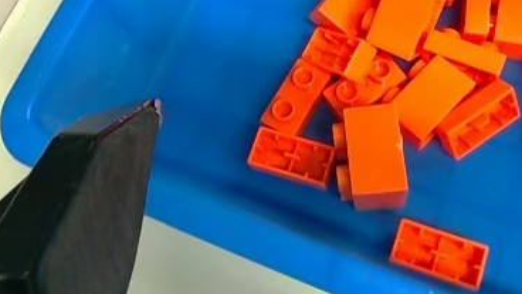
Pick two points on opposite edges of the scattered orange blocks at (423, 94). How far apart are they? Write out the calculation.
Actual span ≈ 1.7 cm
Edge pixels: (409, 83), (446, 114)
Span in pixels = √((446 - 409)² + (114 - 83)²) = 48 px
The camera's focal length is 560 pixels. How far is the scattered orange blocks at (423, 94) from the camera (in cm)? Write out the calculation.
Depth = focal length · actual span / span in pixels = 560 · 1.7 / 48 = 19.8 cm
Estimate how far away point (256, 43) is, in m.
0.234
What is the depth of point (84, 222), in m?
0.068
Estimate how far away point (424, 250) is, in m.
0.186
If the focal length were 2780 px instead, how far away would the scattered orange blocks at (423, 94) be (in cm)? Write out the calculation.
Depth = focal length · actual span / span in pixels = 2780 · 1.7 / 48 = 98.5 cm
